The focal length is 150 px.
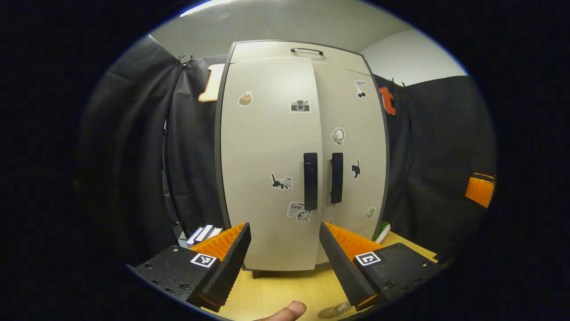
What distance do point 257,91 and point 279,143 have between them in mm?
168

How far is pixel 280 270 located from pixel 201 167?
2.130ft

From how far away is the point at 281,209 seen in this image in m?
0.33

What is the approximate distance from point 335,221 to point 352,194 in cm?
10.7

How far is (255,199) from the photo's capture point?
0.34m

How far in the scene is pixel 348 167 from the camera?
1.237 ft

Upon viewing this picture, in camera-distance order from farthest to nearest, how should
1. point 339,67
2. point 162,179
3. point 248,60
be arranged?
point 162,179, point 339,67, point 248,60

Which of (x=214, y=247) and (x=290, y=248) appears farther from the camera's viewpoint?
(x=290, y=248)

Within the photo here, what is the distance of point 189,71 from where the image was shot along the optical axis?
22.73 inches

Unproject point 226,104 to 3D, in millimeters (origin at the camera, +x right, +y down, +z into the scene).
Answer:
(-148, -170, 319)

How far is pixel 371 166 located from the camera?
38.5cm

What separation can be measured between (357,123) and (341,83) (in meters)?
0.16

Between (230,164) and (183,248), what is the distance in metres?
0.28

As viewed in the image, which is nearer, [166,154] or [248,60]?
[248,60]

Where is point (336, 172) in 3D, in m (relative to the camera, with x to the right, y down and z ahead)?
(0.134, 0.029, 0.344)

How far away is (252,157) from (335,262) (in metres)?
0.30

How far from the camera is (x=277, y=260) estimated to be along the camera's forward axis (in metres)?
0.34

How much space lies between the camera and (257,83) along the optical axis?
31.8 cm

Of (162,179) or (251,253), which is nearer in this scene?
(251,253)

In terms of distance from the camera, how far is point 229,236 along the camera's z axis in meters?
0.11

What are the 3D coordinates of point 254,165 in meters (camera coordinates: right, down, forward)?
(-0.072, 0.008, 0.333)

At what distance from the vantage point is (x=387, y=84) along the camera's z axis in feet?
2.48

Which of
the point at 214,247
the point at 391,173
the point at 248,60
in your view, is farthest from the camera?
the point at 391,173
